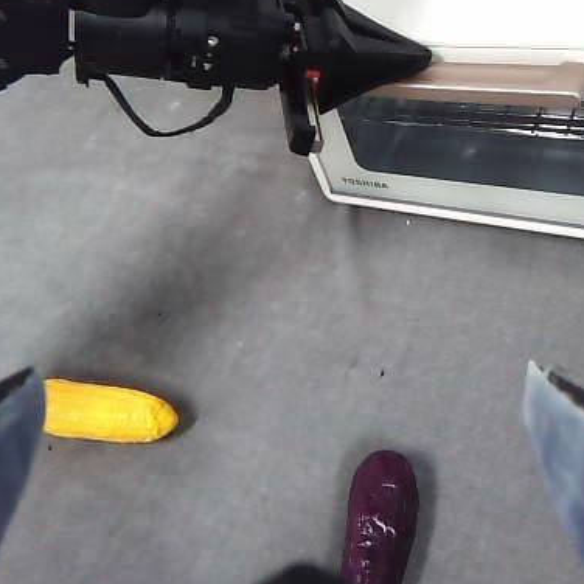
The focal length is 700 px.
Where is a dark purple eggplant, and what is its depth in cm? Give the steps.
Location: (381, 530)
Edge pixels: (346, 533), (412, 541)
Span in pixels = √((412 - 346)² + (541 - 533)²) = 66 px
True span ≈ 4.0 cm
Distance from the camera = focal length × true span / span in pixels = 700 × 4.0 / 66 = 42.4 cm
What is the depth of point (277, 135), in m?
0.70
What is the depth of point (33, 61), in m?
0.35
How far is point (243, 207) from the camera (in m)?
0.66
